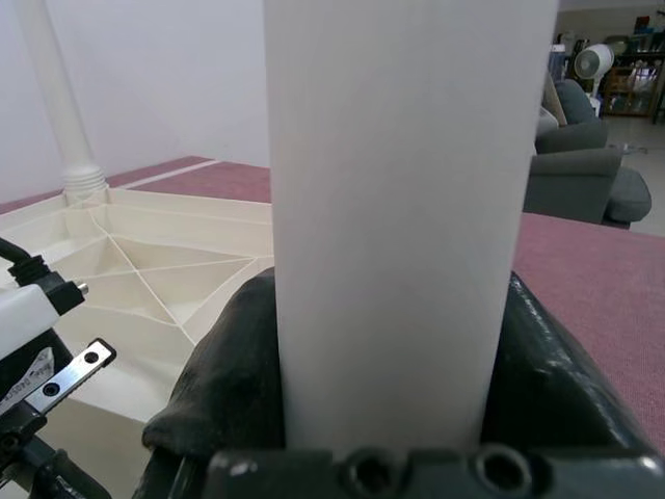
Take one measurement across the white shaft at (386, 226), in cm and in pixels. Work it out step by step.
True size ≈ 3.3 cm
Edge pixels: (274, 226), (517, 226)
Size in the image = 517 − 274 = 243 px
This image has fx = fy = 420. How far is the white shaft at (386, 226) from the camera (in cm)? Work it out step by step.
Depth = focal length × true size ÷ size in the image = 420 × 3.3 ÷ 243 = 5.7 cm
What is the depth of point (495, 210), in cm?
5.6
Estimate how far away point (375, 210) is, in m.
0.055
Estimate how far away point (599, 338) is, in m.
0.309
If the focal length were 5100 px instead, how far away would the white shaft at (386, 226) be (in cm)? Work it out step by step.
Depth = focal length × true size ÷ size in the image = 5100 × 3.3 ÷ 243 = 69.3 cm
